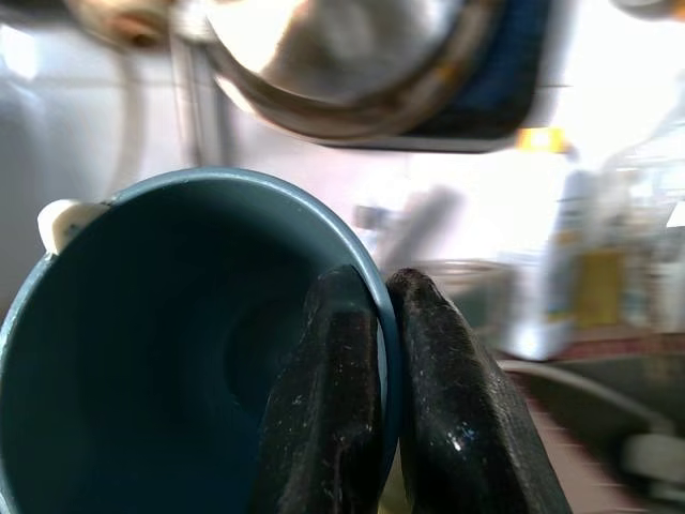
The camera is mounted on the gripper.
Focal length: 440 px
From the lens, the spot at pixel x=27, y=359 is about 0.07 m away.
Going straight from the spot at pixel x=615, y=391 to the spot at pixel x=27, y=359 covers 0.55 m.
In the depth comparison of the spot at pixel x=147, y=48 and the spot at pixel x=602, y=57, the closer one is the spot at pixel x=147, y=48.
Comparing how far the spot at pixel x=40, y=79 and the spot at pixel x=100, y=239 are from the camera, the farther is the spot at pixel x=40, y=79.
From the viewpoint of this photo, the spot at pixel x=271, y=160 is 0.44 m away.
